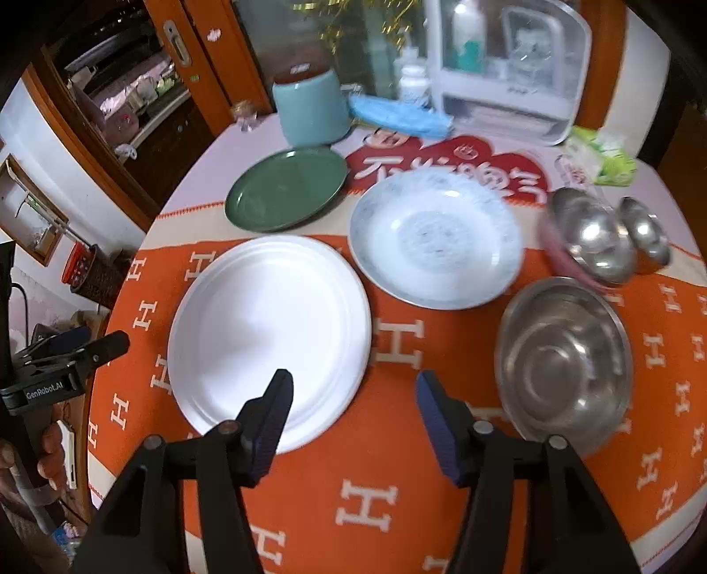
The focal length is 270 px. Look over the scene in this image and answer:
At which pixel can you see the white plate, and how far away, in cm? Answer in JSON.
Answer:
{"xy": [270, 336], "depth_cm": 25.7}

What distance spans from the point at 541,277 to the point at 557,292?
6.3cm

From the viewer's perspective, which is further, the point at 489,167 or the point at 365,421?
the point at 489,167

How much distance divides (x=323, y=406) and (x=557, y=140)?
1.804 ft

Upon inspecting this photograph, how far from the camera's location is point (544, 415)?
0.605 ft

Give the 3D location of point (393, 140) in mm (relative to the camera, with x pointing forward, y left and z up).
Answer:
(370, -61, 260)

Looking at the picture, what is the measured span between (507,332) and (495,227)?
5.38 inches

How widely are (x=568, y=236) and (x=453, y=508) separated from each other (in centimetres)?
28.5

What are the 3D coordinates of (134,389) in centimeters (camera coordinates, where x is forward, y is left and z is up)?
(25.8, 29.3, -11.4)

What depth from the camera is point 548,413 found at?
0.604 ft

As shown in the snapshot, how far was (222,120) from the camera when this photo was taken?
0.54 metres

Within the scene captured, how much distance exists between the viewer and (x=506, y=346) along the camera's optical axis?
0.17 meters

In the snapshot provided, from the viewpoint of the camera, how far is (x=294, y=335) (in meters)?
0.25

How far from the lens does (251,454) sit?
6.7cm

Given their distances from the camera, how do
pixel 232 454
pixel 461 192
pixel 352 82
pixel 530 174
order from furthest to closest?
pixel 352 82
pixel 530 174
pixel 461 192
pixel 232 454

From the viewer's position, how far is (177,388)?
231mm

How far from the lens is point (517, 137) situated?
34.3 cm
